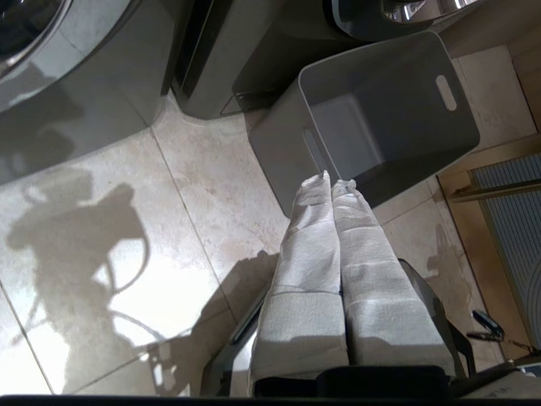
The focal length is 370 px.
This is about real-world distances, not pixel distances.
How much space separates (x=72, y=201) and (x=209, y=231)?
0.856ft

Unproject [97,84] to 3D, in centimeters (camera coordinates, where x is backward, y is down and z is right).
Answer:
(-46.4, -14.5, -21.1)

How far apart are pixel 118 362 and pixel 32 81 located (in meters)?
0.507

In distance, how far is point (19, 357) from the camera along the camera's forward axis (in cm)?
63.2

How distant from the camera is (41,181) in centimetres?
68.7

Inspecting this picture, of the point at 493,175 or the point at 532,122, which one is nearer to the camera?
the point at 493,175

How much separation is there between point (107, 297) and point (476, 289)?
99.9cm

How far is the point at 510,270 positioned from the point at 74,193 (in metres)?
1.070

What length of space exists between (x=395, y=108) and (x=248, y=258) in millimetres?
494

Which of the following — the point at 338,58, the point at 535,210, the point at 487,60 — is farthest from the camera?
the point at 487,60

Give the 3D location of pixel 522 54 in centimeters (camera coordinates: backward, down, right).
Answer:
(-121.1, -51.2, 86.9)

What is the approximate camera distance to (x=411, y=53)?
747mm

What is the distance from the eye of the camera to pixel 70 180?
708 mm

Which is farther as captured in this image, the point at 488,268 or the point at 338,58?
the point at 488,268

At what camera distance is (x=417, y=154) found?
0.871 m

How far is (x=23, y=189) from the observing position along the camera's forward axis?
0.675 metres

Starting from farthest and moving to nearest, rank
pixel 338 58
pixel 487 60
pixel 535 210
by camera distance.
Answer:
pixel 487 60 > pixel 535 210 > pixel 338 58

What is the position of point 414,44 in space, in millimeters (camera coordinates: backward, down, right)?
(-718, -318, 288)

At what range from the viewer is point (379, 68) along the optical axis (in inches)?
31.26

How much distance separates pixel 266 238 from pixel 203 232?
0.144 metres

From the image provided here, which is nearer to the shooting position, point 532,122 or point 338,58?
point 338,58

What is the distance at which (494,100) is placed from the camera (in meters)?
1.196

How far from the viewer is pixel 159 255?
0.744 metres
